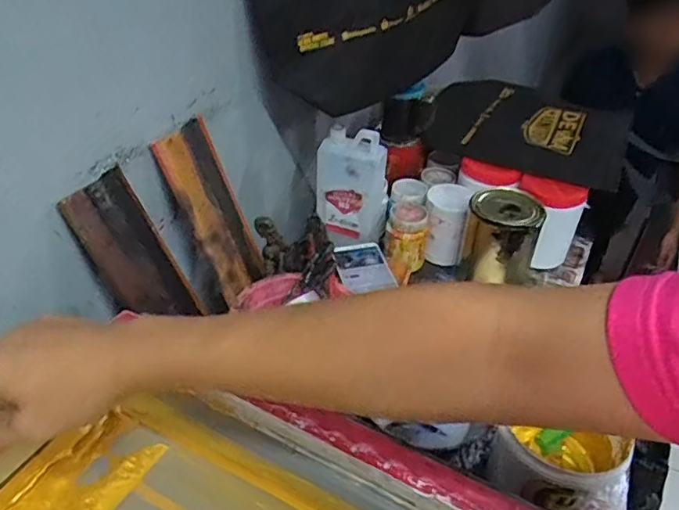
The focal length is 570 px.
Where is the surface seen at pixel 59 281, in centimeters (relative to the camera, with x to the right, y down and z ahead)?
(-31.3, 2.9, 63.6)

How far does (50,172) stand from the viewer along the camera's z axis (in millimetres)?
590

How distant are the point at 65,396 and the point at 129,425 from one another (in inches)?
5.66

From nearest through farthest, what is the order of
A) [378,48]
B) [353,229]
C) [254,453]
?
1. [254,453]
2. [378,48]
3. [353,229]

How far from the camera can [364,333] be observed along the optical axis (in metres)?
0.317

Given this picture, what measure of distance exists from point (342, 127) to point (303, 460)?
52.4 centimetres

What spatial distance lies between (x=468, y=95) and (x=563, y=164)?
0.771 ft

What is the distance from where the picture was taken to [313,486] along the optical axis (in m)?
0.458

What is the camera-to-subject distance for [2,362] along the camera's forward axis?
0.356 metres

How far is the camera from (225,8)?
732mm

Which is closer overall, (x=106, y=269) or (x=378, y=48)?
(x=106, y=269)

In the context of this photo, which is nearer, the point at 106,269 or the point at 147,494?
the point at 147,494

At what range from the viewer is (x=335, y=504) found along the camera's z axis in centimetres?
44.6

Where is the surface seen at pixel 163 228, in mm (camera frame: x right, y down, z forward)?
(-236, -36, 763)

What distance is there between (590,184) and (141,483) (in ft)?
3.075

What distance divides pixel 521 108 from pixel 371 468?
83.5 centimetres

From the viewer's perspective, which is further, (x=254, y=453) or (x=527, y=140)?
(x=527, y=140)

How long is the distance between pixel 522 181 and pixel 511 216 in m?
0.097

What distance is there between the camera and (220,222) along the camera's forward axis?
2.467ft

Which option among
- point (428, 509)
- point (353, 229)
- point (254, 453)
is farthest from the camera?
point (353, 229)

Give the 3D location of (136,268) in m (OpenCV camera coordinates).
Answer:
(-0.229, 0.015, 0.640)

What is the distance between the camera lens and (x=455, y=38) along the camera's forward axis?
1.022m

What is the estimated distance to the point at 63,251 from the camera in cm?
62.2
